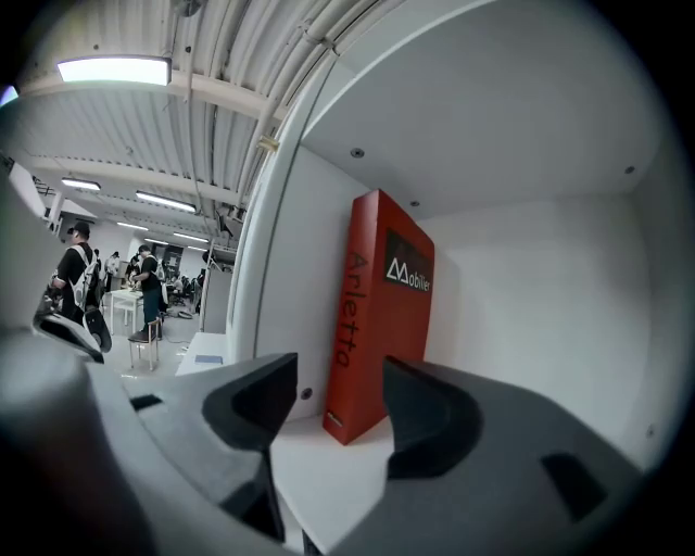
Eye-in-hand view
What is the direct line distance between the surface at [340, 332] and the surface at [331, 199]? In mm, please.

138 mm or so.

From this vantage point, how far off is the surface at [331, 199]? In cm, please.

The surface at [331, 199] sits about 16.8 cm away.

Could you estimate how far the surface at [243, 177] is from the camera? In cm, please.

That's 143.7 cm.

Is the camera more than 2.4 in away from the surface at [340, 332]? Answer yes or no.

yes

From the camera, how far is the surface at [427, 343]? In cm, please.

Roughly 23.2 cm.

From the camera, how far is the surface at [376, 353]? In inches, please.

It's about 5.7 in away.

